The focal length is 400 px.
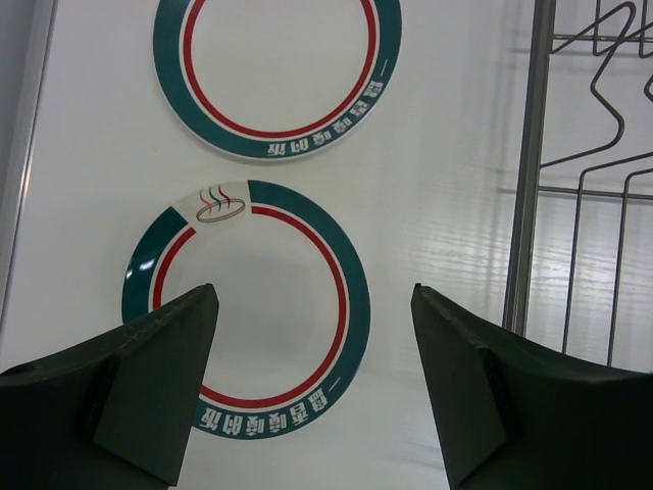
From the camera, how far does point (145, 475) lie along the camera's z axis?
91 millimetres

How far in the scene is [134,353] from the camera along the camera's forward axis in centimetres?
8.6

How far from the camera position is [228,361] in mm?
327

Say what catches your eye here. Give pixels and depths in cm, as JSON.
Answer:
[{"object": "teal-and-red banded plate", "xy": [353, 305], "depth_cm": 31.6}]

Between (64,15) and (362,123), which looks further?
(64,15)

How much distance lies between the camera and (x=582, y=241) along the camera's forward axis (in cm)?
29.7

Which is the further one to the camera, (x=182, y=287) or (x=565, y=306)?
(x=182, y=287)

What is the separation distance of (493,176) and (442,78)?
0.087m

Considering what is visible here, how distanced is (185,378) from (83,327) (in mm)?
288

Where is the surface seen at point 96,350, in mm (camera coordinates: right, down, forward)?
(-50, 22, 85)

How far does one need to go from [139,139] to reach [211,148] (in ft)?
0.219

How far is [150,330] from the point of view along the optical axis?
0.098m

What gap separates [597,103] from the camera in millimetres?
298

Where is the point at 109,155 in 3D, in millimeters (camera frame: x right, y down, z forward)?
(-193, -78, 346)

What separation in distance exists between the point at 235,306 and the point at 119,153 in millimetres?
168

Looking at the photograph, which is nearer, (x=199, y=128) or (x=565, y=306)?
(x=565, y=306)

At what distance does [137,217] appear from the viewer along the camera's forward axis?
341 millimetres

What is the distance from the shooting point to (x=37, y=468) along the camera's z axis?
2.43 inches
